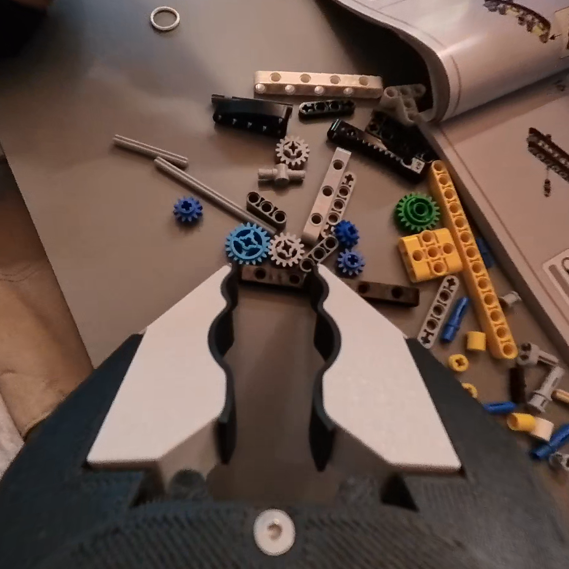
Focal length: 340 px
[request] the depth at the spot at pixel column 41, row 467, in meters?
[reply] Roughly 0.059 m.
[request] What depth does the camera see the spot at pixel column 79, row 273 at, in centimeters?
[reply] Roughly 15.8 cm.
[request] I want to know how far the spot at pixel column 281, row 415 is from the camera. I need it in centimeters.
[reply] Roughly 14.8 cm.
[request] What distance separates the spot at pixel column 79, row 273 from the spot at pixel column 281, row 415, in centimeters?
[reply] Roughly 11.4 cm.
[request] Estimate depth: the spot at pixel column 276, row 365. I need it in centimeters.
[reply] Roughly 15.4 cm.
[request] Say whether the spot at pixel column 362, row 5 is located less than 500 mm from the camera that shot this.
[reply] Yes.
